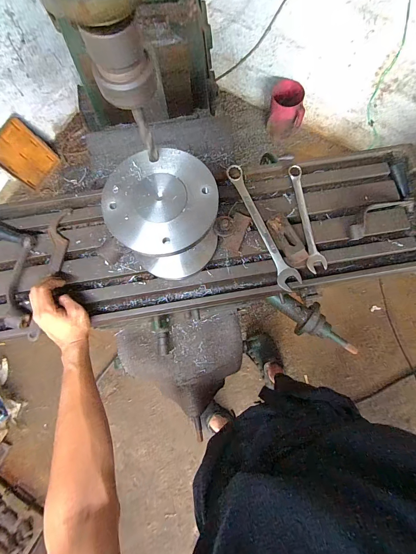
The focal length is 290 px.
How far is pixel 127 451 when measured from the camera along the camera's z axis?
1323mm

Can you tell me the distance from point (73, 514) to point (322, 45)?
1700 millimetres

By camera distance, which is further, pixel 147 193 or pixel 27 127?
pixel 27 127

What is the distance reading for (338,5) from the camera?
1.082 meters

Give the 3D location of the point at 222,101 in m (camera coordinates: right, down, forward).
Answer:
(0.092, -1.053, 1.699)

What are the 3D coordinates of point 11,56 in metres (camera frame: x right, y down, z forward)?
(-0.867, -0.973, 1.272)

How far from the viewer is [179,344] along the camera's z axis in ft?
2.243

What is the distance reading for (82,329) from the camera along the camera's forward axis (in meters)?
0.501

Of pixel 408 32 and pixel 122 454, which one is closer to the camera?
pixel 408 32

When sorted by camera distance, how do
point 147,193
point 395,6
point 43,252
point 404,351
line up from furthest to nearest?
point 404,351 > point 395,6 > point 43,252 > point 147,193

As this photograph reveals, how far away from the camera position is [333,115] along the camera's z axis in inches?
58.30

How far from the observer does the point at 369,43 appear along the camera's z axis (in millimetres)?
1128

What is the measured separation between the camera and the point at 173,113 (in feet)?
2.648

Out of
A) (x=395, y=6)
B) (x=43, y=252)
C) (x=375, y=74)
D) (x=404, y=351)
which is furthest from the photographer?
(x=404, y=351)

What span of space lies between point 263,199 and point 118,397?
119.3 centimetres

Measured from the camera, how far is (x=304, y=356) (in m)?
1.483

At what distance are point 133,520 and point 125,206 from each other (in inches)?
57.05

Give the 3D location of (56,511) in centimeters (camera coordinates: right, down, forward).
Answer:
(-16.4, 25.5, 32.2)

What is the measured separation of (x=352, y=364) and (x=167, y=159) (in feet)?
4.682

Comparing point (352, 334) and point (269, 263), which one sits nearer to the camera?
point (269, 263)

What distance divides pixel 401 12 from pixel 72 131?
1623 millimetres

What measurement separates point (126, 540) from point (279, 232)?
146.0cm

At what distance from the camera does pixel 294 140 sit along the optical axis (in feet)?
5.495
